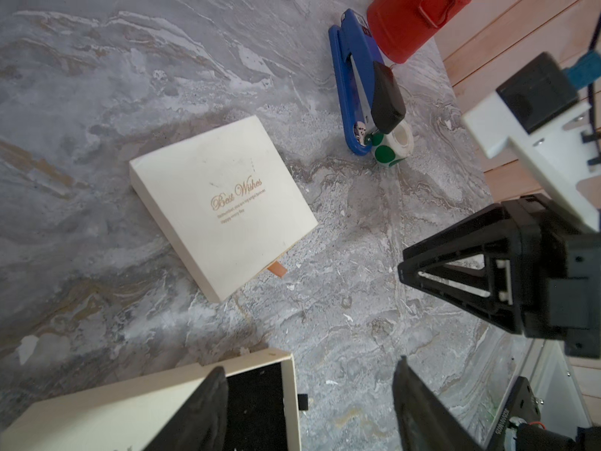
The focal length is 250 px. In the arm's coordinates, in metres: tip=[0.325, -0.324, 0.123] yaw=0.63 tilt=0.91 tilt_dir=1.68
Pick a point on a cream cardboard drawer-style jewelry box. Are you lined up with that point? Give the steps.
Cream cardboard drawer-style jewelry box: at (215, 186)
Going straight down, the gripper lands at: (230, 343)
Error right in the picture ≈ -0.028 m
Error up in the picture ≈ 0.092 m
Picture right, in the arm's axes = (cos(yaw), sin(yaw)) = (cos(0.63), sin(0.63)) = (0.808, 0.589)
Picture up, in the arm's axes = (-sin(yaw), cos(yaw)) = (-0.589, 0.808)
Move = error right × picture right + error up × picture up = -0.028 × (0.808, 0.589) + 0.092 × (-0.589, 0.808) = (-0.077, 0.058) m
New position = tip + move = (0.325, -0.324) + (-0.077, 0.058) = (0.248, -0.266) m
Length of the move = √((-0.077)² + 0.058²) = 0.096 m
Lined up (within 0.02 m)? 0.096 ≥ 0.02, so no
